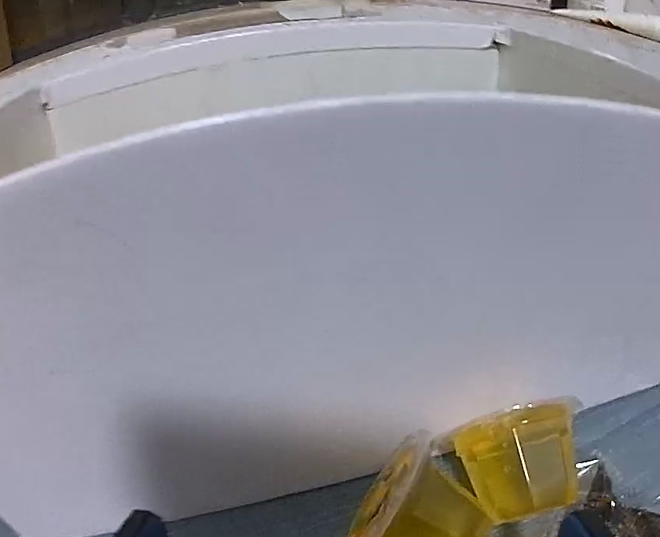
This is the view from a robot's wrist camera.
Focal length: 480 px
how far apart the point at <368, 395> and the white open box at pixel <249, 272>
Give it in cm. 5.1
Judge whether the point at <20, 536> lies more than 20 centimeters away from the camera. no
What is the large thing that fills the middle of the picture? It is a smooth white panel, which looks like the side of an open box or drawer.
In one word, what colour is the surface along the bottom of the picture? Blue
Has the white open box at pixel <249, 272> got more than 4.4 centimeters of space between it and the camera? yes
Which one is closer up, the point at <400, 25> or the point at <182, 306>? point at <182, 306>
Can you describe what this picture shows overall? A large white panel, which looks like the side of an open box or drawer, fills most of the view. At the bottom right are two clear plastic cups with yellow contents, next to some shiny clear wrapping, on a bluish-grey surface. Dark gripper tips show at the bottom edge.
